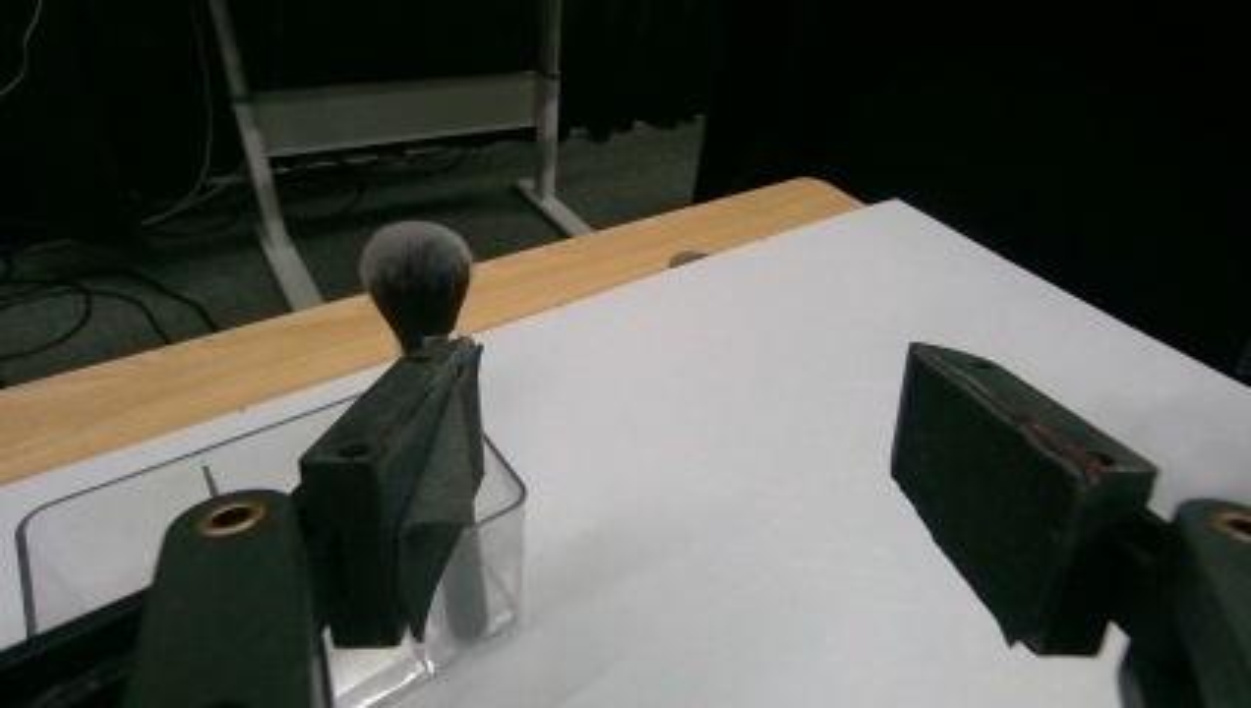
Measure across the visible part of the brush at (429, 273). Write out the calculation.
Actual span ≈ 3.6 cm
Opposite edges: (371, 302), (472, 252)
Span in pixels = √((472 - 371)² + (302 - 252)²) = 113 px
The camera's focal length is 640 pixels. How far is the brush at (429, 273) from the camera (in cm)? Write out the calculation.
Distance from the camera = focal length · actual span / span in pixels = 640 · 3.6 / 113 = 20.4 cm
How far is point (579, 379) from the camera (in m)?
0.393
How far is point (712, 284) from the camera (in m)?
0.487
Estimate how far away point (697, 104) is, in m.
2.624
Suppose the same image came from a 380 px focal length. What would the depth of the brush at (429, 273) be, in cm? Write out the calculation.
Distance from the camera = focal length · actual span / span in pixels = 380 · 3.6 / 113 = 12.1 cm
